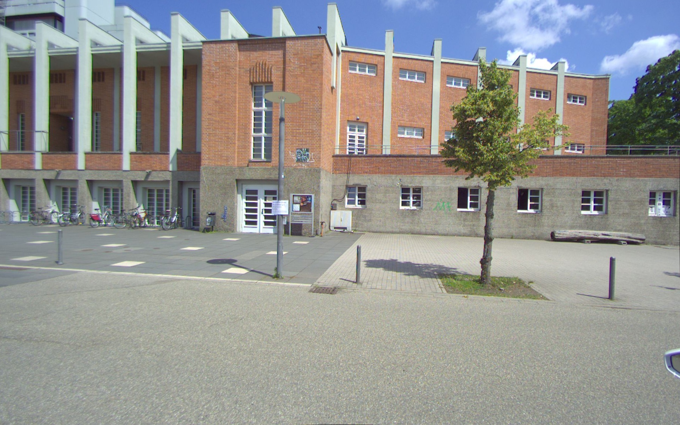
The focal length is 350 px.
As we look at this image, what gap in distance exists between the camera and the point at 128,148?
20126 millimetres

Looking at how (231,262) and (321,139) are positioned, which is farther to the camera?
(321,139)

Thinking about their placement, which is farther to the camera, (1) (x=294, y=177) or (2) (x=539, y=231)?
(2) (x=539, y=231)

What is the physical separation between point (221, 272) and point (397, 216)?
479 inches

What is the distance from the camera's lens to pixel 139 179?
20.5m

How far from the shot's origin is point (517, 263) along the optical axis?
10184 mm

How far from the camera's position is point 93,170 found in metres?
20.3

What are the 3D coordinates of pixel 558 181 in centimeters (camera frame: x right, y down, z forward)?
(1078, -161, 1741)

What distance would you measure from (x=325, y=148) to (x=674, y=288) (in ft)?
45.9

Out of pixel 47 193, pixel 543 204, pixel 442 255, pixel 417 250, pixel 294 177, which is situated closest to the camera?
pixel 442 255

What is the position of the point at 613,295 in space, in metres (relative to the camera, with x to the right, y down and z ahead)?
(5.21, 1.49, 6.71)

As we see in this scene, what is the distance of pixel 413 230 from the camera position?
1855 cm

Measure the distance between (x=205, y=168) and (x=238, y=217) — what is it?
9.34 ft

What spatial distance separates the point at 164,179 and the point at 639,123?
119ft

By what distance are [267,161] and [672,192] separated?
19.5 metres

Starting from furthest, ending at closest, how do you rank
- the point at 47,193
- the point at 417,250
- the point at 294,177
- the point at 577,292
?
the point at 47,193
the point at 294,177
the point at 417,250
the point at 577,292

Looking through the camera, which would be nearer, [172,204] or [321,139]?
[321,139]

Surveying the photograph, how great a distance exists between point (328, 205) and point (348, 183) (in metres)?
1.68

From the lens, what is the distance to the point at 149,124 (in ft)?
74.0

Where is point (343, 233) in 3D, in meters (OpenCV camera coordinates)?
(0.01, 0.85, 16.90)

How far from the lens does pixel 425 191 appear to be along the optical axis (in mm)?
18410

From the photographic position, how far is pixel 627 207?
17.0 metres

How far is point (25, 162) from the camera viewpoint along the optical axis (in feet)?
68.7
